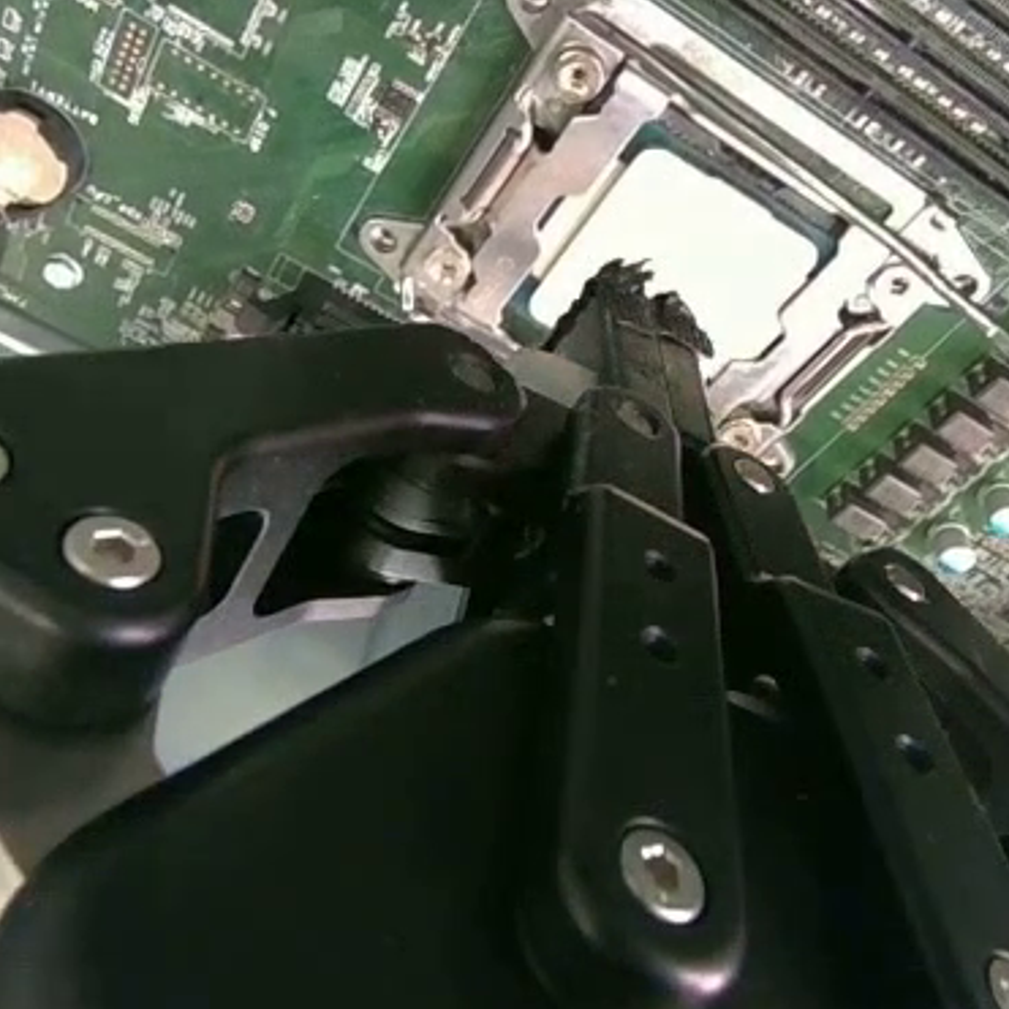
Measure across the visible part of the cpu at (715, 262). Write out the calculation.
Physical size ≈ 4.2 cm
Edge pixels: (579, 231), (804, 283)
Size in pixels = √((804 − 579)² + (283 − 231)²) = 231 px
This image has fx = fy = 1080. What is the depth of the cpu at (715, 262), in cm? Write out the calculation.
Depth = focal length × physical size / size in pixels = 1080 × 4.2 / 231 = 19.6 cm
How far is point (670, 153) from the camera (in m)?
0.182
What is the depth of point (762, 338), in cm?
20.4
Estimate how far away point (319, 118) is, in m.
0.194
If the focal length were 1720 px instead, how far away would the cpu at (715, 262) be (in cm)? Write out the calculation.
Depth = focal length × physical size / size in pixels = 1720 × 4.2 / 231 = 31.3 cm
